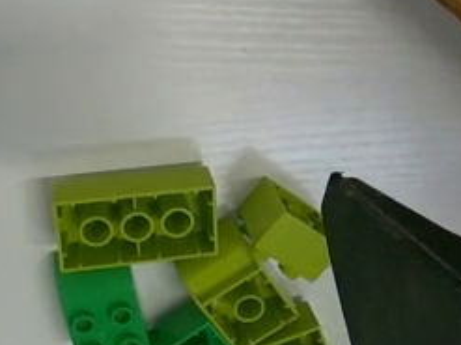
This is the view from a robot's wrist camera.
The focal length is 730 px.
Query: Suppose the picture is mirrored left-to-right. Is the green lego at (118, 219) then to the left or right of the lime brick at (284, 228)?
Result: right
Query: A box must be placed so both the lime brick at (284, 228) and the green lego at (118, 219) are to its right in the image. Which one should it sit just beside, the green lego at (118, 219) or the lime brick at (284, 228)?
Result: the green lego
